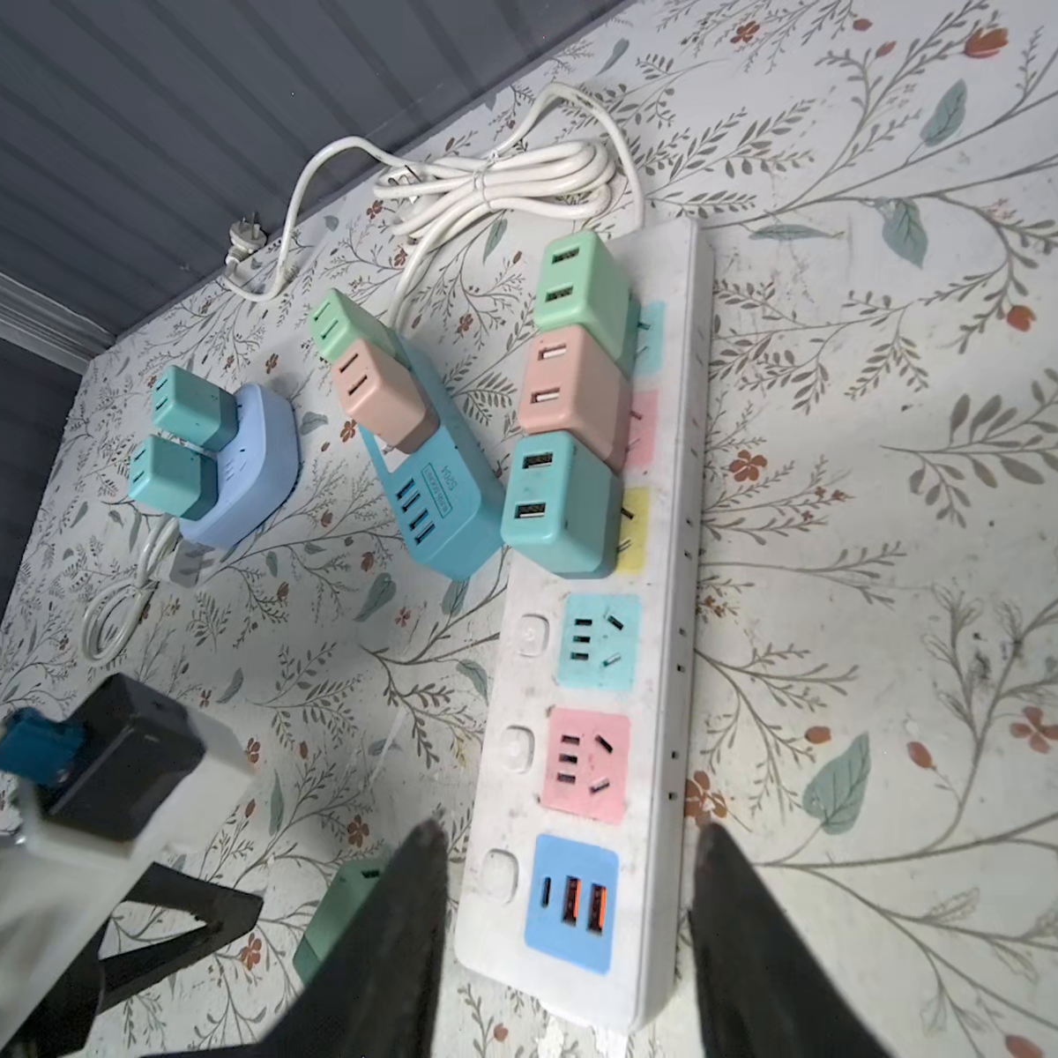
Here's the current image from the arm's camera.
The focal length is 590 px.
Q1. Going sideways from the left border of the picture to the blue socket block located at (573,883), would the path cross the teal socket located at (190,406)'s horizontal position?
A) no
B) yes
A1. B) yes

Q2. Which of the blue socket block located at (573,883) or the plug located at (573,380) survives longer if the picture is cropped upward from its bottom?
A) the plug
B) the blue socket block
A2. A) the plug

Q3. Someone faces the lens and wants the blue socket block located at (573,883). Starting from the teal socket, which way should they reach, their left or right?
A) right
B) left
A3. B) left

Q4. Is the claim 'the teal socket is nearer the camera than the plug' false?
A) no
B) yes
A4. B) yes

